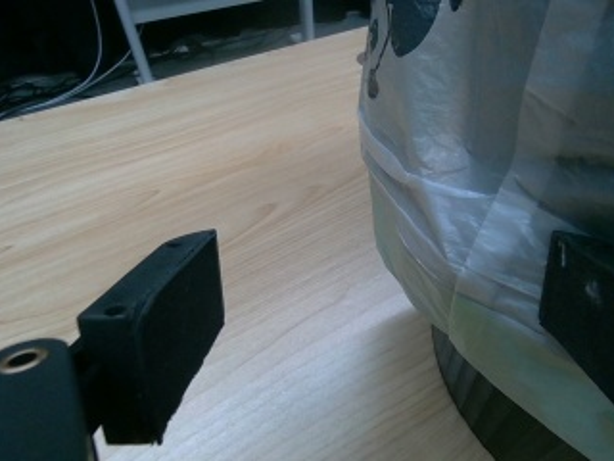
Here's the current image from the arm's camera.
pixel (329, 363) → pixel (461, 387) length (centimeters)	6.8
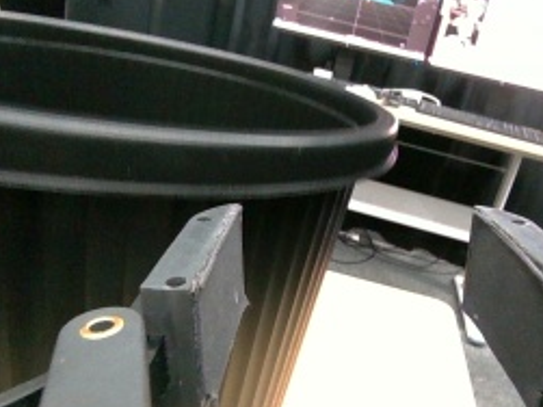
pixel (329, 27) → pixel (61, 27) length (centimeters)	161.3
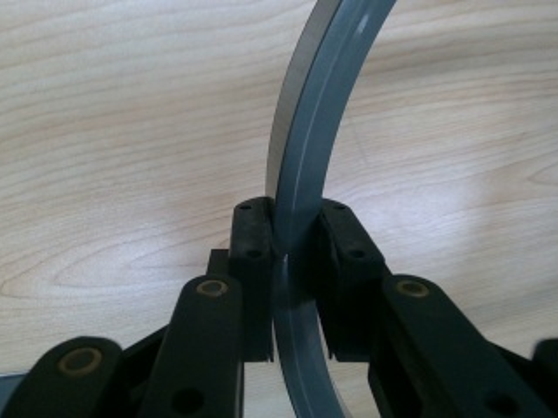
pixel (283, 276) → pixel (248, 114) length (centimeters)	12.2
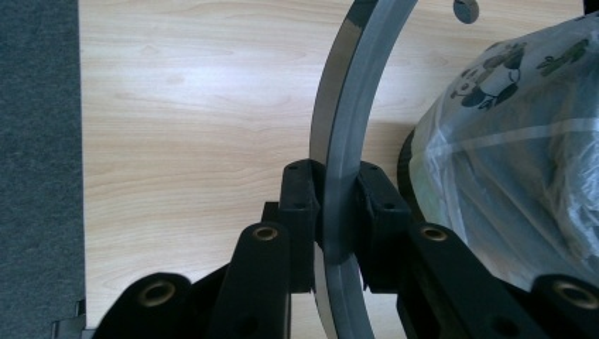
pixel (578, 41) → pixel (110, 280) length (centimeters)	49.5
